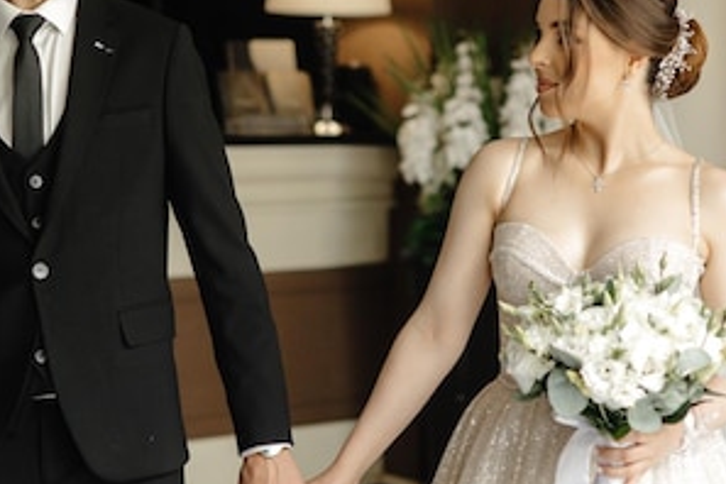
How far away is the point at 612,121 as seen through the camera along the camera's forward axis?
132 inches

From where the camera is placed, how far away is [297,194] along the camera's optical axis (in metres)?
6.98

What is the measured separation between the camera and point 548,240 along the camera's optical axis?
333cm

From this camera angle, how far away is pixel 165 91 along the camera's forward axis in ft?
10.8

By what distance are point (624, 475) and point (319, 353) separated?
406 centimetres

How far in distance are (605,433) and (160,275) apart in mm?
756

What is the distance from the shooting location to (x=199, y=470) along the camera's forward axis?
675 centimetres

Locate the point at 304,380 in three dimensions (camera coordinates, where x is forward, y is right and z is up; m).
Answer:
(7.08, -0.20, -0.46)

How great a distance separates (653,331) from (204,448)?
3958 millimetres

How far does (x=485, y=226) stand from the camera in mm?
3438

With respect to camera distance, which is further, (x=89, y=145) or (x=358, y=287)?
(x=358, y=287)

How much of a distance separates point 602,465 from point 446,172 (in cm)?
371

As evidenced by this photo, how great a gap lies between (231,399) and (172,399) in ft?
0.33

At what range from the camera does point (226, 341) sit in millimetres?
3335

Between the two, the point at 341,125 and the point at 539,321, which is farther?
the point at 341,125

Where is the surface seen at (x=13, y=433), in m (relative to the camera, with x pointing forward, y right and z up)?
(3.17, -0.52, -0.29)

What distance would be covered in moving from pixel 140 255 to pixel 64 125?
9.3 inches

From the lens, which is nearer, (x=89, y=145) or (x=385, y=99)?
(x=89, y=145)

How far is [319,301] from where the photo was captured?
23.3ft

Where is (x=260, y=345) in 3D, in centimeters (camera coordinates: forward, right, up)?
(334, -16, -16)

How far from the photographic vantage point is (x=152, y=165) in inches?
129
